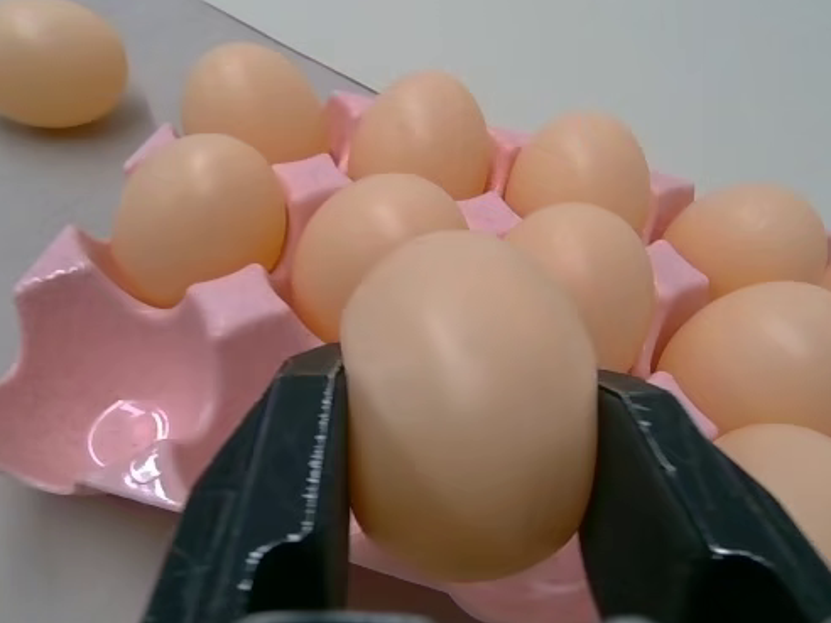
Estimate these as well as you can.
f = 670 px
### How wide is the egg @ (467, 311) from the gripper's point of view in metres?
0.030 metres

### Longest visible extent of the egg @ (467, 311) in metres?
0.046 metres

